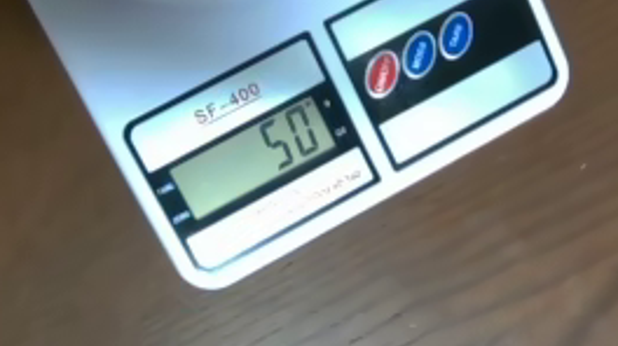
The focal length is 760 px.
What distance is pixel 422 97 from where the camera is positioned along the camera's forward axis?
0.256 metres

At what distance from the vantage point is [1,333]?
0.825 feet

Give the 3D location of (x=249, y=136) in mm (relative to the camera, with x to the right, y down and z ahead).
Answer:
(-19, -12, 245)

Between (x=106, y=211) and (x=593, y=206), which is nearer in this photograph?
(x=106, y=211)

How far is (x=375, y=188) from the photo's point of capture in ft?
0.840

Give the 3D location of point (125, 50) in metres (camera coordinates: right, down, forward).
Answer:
(-0.057, -0.038, 0.236)

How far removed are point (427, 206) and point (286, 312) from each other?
0.062m

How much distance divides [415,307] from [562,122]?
0.087m

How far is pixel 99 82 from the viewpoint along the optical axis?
0.771 feet

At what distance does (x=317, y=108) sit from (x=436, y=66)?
43 mm

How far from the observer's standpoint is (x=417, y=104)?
25.6 cm

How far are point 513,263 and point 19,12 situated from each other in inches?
7.64

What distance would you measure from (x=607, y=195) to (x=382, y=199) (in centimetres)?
8.6

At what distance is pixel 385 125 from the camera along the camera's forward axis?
25.4cm

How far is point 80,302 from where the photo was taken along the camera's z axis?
0.256m

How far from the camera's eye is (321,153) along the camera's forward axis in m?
0.251

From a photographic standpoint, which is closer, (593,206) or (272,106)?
(272,106)

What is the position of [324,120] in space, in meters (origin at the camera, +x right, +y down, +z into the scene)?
(0.005, -0.017, 0.250)

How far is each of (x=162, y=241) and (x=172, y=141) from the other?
0.032 m

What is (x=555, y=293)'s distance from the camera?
0.924 feet
